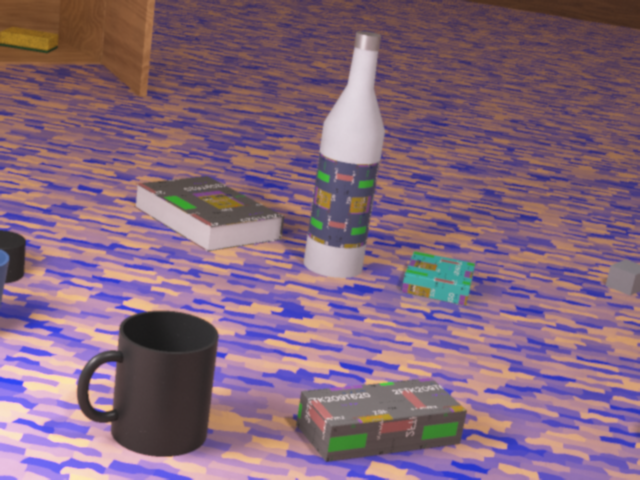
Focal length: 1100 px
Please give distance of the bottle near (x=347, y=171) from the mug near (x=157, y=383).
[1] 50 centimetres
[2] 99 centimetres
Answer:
1
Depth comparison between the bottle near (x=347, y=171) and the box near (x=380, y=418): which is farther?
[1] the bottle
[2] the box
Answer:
1
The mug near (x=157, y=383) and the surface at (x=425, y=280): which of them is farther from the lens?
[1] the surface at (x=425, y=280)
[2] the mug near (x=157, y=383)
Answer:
1
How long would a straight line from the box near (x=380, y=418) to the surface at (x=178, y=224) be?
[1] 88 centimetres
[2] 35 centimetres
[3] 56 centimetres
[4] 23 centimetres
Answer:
3
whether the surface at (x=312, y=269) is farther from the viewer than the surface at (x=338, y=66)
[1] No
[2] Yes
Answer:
1
